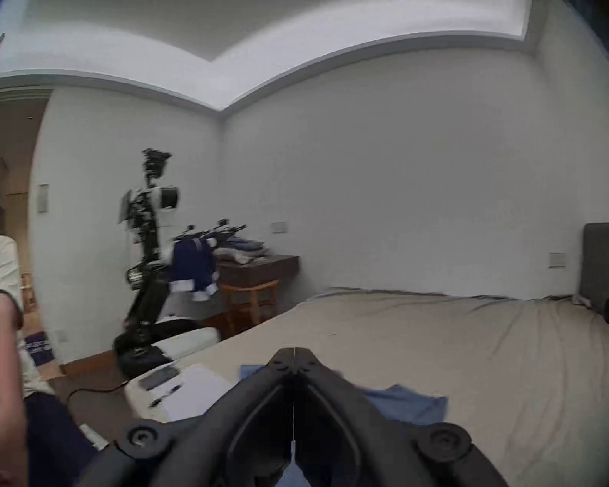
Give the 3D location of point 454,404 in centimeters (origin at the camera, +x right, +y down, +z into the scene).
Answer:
(39.3, 40.4, 36.8)

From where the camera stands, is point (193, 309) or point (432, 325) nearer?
point (432, 325)

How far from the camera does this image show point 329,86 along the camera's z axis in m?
1.567

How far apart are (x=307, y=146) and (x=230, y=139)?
3.371 ft

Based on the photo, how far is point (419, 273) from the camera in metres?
1.346

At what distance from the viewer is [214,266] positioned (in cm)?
119.6

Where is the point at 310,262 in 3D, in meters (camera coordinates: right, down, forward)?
(0.046, 0.157, 1.801)

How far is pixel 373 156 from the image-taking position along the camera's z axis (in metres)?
1.455

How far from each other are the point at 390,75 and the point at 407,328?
1.748 meters

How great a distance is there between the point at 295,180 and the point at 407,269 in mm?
1129

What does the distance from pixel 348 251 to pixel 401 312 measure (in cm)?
65.5

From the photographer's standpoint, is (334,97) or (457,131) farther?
(334,97)

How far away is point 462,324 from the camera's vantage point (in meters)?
0.811

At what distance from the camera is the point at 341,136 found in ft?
5.138

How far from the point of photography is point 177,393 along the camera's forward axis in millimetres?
462

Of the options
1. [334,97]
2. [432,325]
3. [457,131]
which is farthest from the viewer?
[334,97]

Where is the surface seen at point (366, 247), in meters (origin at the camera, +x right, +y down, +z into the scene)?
(0.446, 0.029, 1.542)

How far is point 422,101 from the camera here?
121.0 centimetres

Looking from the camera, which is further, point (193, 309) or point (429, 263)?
point (193, 309)

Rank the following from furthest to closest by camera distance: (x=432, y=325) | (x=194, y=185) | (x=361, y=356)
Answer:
(x=194, y=185), (x=432, y=325), (x=361, y=356)

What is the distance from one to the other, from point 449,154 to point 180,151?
2294 millimetres

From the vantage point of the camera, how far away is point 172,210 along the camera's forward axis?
1034 millimetres

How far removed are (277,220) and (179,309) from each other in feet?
3.837
